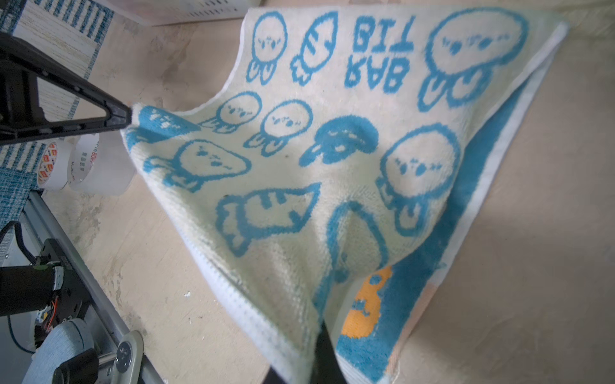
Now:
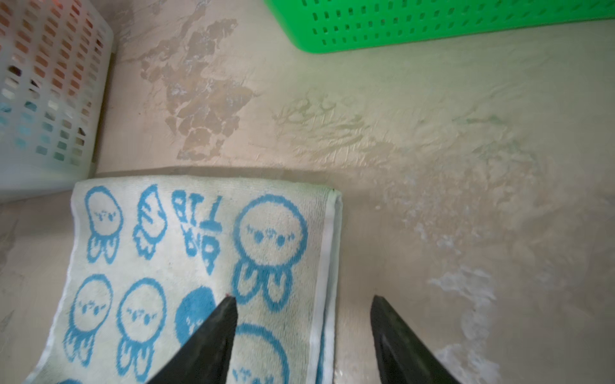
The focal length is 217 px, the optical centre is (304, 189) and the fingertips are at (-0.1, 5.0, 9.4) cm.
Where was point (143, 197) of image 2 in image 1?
[315, 24]
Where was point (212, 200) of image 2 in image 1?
[405, 20]
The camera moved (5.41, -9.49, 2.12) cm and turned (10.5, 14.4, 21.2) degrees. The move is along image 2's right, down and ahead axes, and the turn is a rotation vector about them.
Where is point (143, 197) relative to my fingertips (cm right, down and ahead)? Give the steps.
Match in image 1: (315, 24)
Lens distortion: small, but non-square pixels can throw off triangulation
Depth by eye: about 18.6 cm
Right of the camera = (x - centre x) * depth / focal length = (143 - 304) * 18.6 / 217 = -13.8 cm
Down from the camera = (y - centre y) * depth / focal length = (197 - 189) * 18.6 / 217 = 0.7 cm
From the fingertips = (right, down, depth) - fingertips = (-13.8, 0.7, 18.6) - (-0.1, 5.0, 9.4) = (-13.7, -4.3, 9.2) cm
Between the fingers? no
